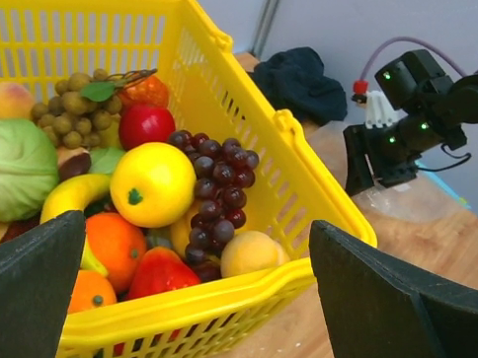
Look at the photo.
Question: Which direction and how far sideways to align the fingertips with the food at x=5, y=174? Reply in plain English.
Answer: To line the gripper up with the food at x=5, y=174, it needs to move 16.9 centimeters left.

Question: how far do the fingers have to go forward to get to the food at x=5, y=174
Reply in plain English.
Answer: The remaining forward travel before the fingers are even with the food at x=5, y=174 is 13.0 centimeters.

